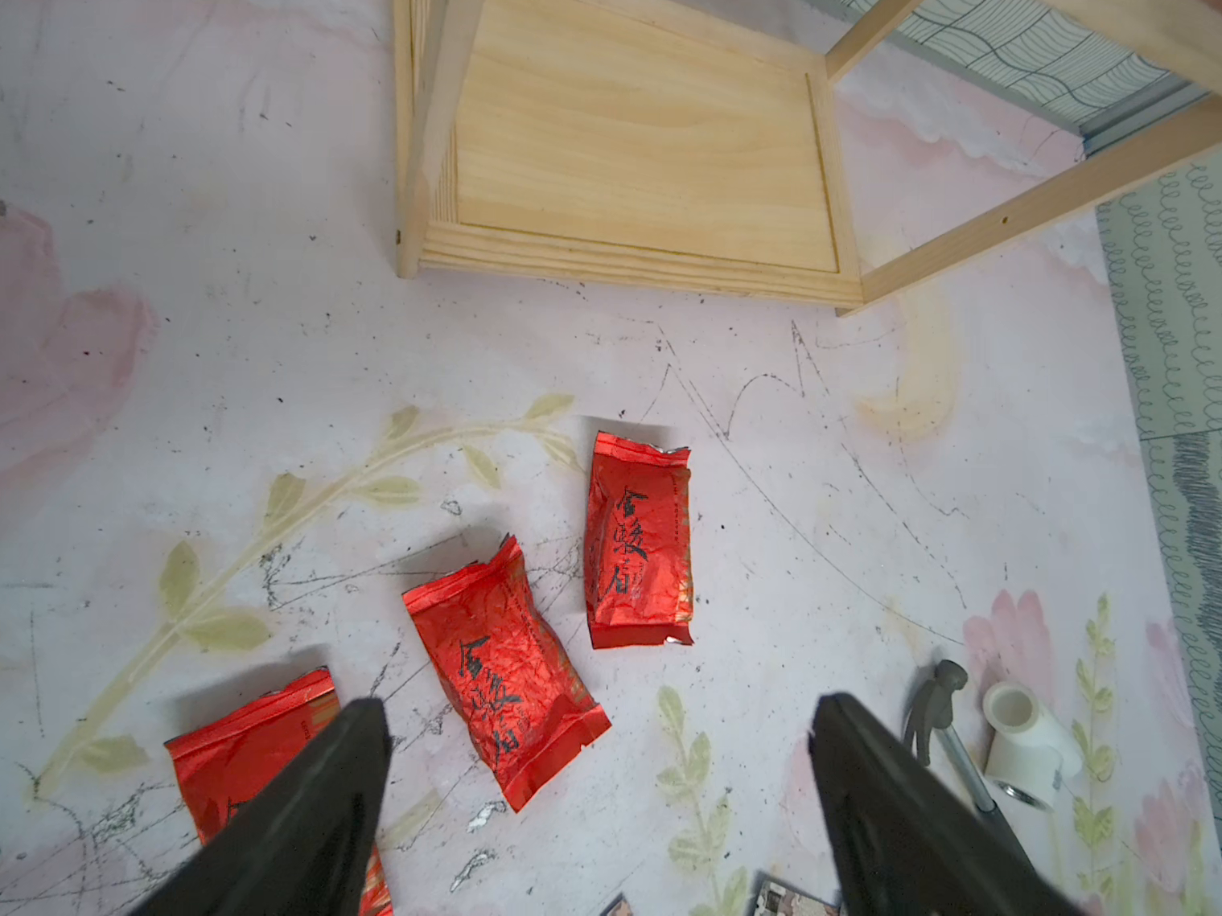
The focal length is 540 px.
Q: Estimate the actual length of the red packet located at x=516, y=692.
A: 9.4 cm
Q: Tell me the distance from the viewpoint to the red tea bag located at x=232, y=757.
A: 20.1 cm
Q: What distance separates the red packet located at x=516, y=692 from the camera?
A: 23.0 cm
